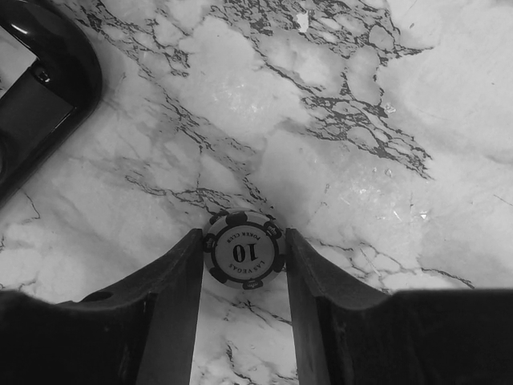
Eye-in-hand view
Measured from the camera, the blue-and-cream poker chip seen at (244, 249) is 14.8 cm away.
